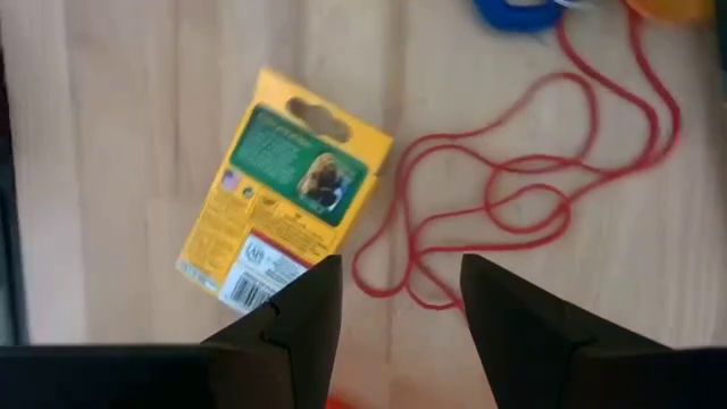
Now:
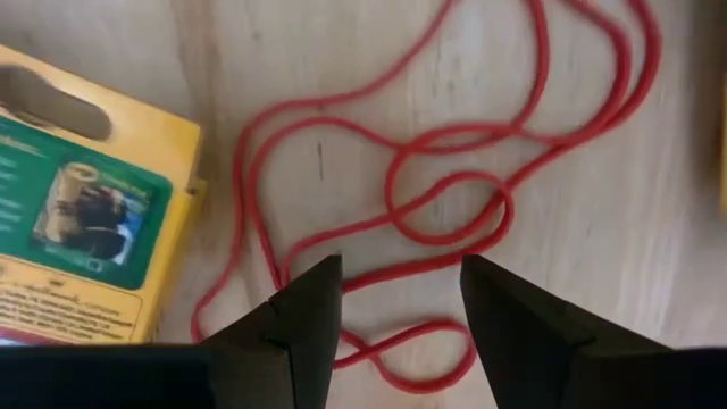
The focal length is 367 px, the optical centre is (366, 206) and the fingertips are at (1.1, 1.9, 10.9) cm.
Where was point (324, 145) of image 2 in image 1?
[450, 161]
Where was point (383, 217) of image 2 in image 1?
[480, 209]
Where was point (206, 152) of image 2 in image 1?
[388, 156]
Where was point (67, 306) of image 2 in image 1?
[299, 230]
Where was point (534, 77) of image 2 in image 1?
[589, 132]
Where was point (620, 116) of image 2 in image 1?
[657, 161]
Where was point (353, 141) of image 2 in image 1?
[468, 160]
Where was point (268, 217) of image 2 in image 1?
[410, 200]
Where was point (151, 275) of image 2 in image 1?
[344, 220]
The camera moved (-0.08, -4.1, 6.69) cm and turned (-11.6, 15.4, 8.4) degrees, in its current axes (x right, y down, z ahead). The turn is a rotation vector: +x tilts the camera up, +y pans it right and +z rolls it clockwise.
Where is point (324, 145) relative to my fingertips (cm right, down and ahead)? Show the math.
Same point in image 1: (450, 161)
Lens distortion: small
Without the rotation = (450, 161) rotated by (11.6, -15.4, -8.4) degrees = (338, 79)
Parallax in y = 79 - 145 = -66 px
Pixels from centre = 79 - 206 = -127 px
Depth = (focal length · move down - pixels from centre · move ahead) / parallax = (367 · (-4.1) - (-127) · 6.69) / (-66) = (-1504.7 - (-849.63)) / (-66) = -655.07 / (-66) = 9.9 cm
Right of the camera = (x - centre x) · depth / focal length = (324 - 366) · 9.9 / 367 = -1.1 cm
Down from the camera = (y - centre y) · depth / focal length = (145 - 206) · 9.9 / 367 = -1.6 cm
Offset = (right, down, depth) - fingertips = (-1.1, -1.6, 9.9) - (1.1, 1.9, 10.9) = (-2.2, -3.5, -1.0) cm
Is that point where the fingertips would close? no
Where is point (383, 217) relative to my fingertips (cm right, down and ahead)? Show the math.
Same point in image 1: (480, 209)
Lens distortion: small
Without the rotation = (480, 209) rotated by (11.6, -15.4, -8.4) degrees = (373, 126)
Parallax in y = 126 - 217 = -91 px
Pixels from centre = 126 - 206 = -80 px
Depth = (focal length · move down - pixels from centre · move ahead) / parallax = (367 · (-4.1) - (-80) · 6.69) / (-91) = (-1504.7 - (-535.2)) / (-91) = -969.5 / (-91) = 10.7 cm
Right of the camera = (x - centre x) · depth / focal length = (383 - 366) · 10.7 / 367 = 0.5 cm
Down from the camera = (y - centre y) · depth / focal length = (217 - 206) · 10.7 / 367 = 0.3 cm
Offset = (right, down, depth) - fingertips = (0.5, 0.3, 10.7) - (1.1, 1.9, 10.9) = (-0.6, -1.6, -0.2) cm
Is that point where the fingertips would close? maybe
